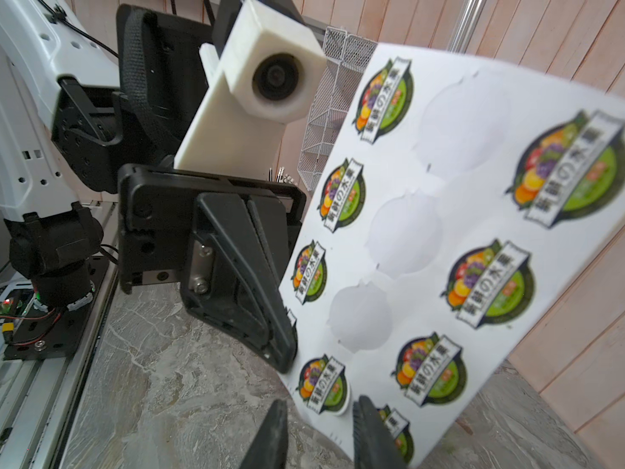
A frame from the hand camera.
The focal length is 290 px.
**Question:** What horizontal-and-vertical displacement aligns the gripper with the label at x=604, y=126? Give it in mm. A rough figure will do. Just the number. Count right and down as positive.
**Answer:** 56, -83

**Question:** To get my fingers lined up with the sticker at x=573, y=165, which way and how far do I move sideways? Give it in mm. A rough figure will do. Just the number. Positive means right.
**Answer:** 53

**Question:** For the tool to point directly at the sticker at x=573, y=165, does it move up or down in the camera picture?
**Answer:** up

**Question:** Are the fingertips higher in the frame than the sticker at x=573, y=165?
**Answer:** no

